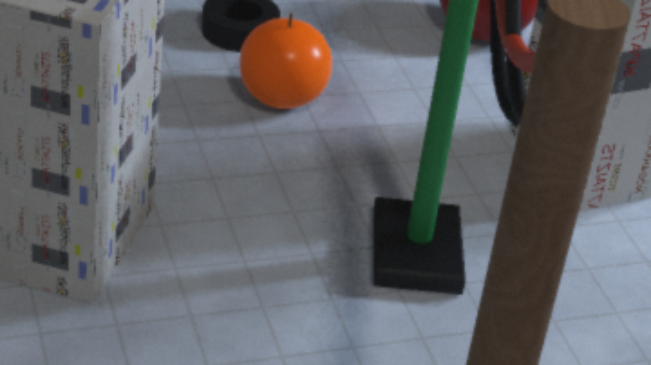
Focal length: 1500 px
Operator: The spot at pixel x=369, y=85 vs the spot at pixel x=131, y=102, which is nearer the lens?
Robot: spot at pixel x=131, y=102
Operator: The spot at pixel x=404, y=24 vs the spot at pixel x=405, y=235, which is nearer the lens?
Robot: spot at pixel x=405, y=235
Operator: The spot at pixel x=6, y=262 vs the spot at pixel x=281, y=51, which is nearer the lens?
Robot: spot at pixel x=6, y=262
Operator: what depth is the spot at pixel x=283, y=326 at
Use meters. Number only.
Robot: 0.872
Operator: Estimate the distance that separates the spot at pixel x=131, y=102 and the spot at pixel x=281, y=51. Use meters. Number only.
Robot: 0.193
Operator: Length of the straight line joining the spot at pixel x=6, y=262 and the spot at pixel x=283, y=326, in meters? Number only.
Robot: 0.163
